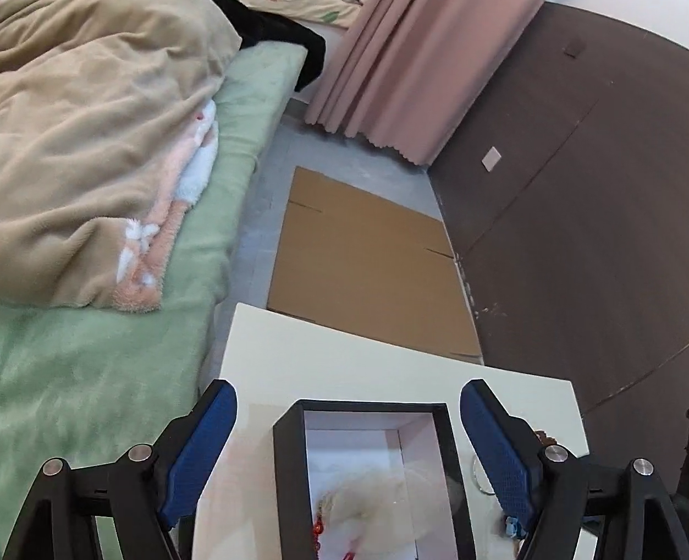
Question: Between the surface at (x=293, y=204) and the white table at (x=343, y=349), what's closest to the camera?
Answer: The white table at (x=343, y=349).

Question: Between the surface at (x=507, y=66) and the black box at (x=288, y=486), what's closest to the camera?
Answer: The black box at (x=288, y=486).

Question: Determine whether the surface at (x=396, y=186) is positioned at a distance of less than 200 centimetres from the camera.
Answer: Yep.

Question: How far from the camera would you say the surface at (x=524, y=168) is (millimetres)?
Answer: 1025 millimetres.

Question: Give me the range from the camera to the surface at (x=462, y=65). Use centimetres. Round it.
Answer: 120 centimetres.

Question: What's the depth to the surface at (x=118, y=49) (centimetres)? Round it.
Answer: 28 centimetres.

